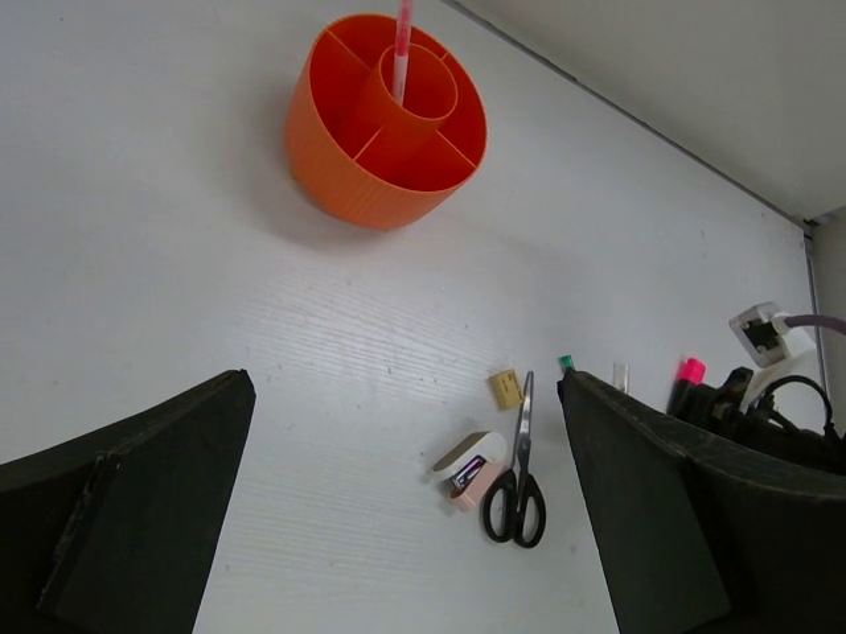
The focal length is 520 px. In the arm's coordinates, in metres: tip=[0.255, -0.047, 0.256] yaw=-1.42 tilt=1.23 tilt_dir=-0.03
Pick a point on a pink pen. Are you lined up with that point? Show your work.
Pink pen: pixel (401, 48)
Where the gripper would land if lowered straight down: (254, 441)
Gap right in the image ≈ 0.052 m
Gap up in the image ≈ 0.256 m
Image right, in the arm's axes = (cos(yaw), sin(yaw)) = (cos(-1.42), sin(-1.42)) = (0.150, -0.989)
Image up, in the arm's axes = (-sin(yaw), cos(yaw)) = (0.989, 0.150)
Move = gap right · image right + gap up · image up = 0.052 · (0.150, -0.989) + 0.256 · (0.989, 0.150) = (0.261, -0.013) m
New position = tip + move = (0.255, -0.047) + (0.261, -0.013) = (0.516, -0.060) m
Distance to move = √(0.261² + (-0.013)²) = 0.261 m
Lined up (within 0.02 m)? 0.261 ≥ 0.02, so no
